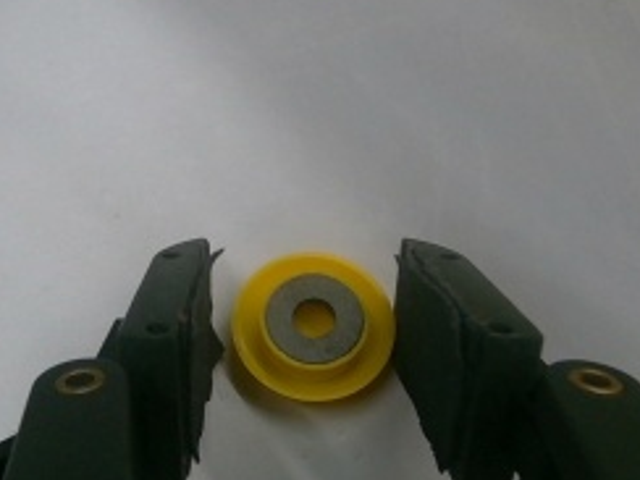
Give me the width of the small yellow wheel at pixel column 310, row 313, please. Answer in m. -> 0.027 meters
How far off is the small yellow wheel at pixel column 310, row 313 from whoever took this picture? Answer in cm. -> 10.5 centimeters
